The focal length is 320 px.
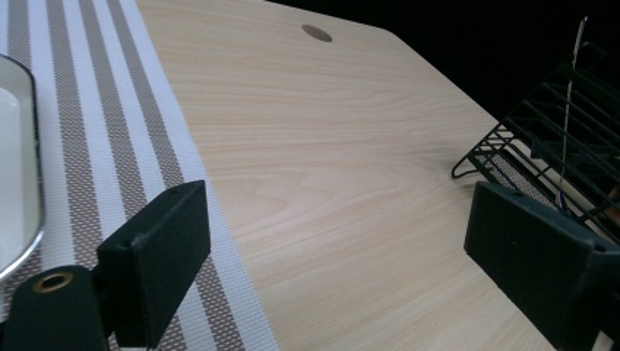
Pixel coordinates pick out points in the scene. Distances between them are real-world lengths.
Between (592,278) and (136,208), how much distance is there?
0.592 ft

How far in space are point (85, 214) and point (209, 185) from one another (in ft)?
0.215

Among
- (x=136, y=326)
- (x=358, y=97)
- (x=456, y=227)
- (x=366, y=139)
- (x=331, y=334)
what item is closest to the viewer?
(x=136, y=326)

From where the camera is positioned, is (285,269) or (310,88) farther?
(310,88)

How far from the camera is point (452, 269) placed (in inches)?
9.06

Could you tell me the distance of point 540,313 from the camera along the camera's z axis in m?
0.073

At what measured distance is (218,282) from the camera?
157 mm

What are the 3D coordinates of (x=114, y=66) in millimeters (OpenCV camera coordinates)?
(-149, -83, 240)

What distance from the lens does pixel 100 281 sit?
0.063 metres

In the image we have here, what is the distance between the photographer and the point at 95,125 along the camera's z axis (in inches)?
7.64

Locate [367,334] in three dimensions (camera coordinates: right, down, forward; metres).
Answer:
(0.031, 0.085, 0.170)

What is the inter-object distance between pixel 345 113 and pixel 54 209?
0.255 m

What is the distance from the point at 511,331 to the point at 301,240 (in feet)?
0.507

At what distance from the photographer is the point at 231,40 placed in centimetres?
34.6

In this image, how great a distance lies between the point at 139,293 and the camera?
0.063 meters

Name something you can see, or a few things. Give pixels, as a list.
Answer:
- basket [546,138]

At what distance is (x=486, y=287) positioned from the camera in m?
0.231

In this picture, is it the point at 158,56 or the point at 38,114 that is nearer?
the point at 38,114
